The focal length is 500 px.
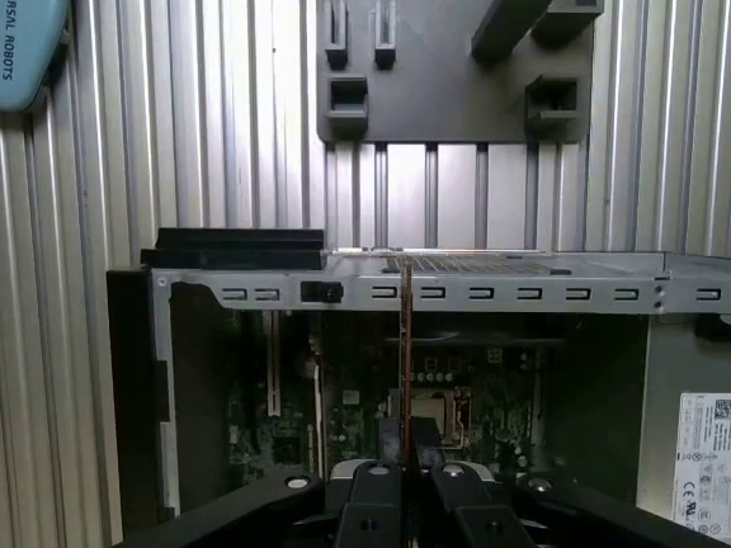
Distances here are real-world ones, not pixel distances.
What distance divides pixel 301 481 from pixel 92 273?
356mm

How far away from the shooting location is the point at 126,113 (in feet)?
1.280

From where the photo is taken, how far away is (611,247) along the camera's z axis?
394 mm

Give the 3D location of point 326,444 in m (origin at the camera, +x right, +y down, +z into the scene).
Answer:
(-0.030, 0.133, 0.388)

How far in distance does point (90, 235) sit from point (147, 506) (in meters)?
0.237

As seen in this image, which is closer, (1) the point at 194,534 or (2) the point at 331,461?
(1) the point at 194,534

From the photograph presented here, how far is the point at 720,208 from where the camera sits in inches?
15.33

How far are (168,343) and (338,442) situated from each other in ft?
0.667

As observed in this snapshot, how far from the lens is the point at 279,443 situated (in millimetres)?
401

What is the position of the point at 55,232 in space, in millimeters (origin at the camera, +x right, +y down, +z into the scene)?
(-248, -33, 397)

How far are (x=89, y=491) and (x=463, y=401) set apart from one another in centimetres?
32.4

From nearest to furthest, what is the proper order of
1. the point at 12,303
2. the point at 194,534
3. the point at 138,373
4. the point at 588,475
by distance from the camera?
the point at 194,534, the point at 138,373, the point at 588,475, the point at 12,303

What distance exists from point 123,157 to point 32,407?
22.2 centimetres

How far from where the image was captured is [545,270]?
25.6cm

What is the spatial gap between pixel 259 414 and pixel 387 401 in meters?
0.103

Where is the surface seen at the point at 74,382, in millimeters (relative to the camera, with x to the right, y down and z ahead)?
(-241, 90, 409)

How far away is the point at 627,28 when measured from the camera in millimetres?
378

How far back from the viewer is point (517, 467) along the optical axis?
402 mm

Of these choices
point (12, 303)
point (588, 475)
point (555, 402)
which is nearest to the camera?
point (588, 475)

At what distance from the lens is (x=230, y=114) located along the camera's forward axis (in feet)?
1.271

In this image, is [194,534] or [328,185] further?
[328,185]

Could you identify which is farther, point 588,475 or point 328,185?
point 328,185

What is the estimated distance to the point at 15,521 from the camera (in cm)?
42.2
